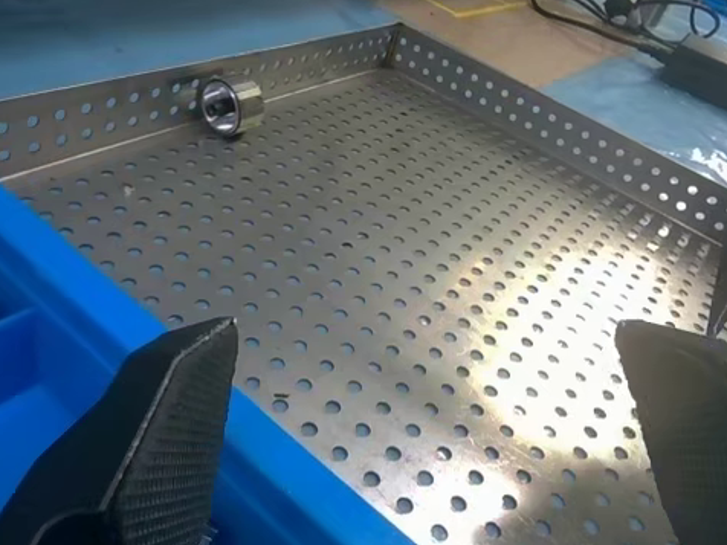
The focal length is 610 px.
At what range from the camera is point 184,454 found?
7.8 centimetres

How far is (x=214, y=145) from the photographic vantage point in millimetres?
363

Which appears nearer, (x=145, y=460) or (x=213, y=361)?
(x=145, y=460)

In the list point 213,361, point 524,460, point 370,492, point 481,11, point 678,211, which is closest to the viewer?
point 213,361

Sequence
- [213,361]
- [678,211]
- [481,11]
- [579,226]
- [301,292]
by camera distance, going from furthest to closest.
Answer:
[481,11]
[678,211]
[579,226]
[301,292]
[213,361]

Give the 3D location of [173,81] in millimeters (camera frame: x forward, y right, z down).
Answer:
(349, -111, -112)

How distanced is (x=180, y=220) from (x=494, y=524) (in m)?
0.200

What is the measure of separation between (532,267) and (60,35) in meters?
0.355

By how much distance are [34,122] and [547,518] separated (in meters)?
0.292

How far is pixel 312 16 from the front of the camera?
23.09 inches

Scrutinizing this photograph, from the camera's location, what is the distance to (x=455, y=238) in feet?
1.173

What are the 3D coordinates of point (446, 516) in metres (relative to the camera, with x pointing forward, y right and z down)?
(0.217, 0.030, 0.089)

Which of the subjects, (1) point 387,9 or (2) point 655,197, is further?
(1) point 387,9

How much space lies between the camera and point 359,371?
25.4 cm

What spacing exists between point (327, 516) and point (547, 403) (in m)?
0.160

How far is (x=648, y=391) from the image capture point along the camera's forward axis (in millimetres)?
93

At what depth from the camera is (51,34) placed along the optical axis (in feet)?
1.336

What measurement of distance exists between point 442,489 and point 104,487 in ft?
0.602

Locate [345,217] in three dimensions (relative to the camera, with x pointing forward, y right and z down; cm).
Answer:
(34.3, -1.0, -3.1)

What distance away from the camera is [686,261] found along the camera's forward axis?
0.415 meters

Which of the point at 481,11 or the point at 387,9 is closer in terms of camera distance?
the point at 387,9

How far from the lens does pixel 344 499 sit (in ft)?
0.488

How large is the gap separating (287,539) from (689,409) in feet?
0.347
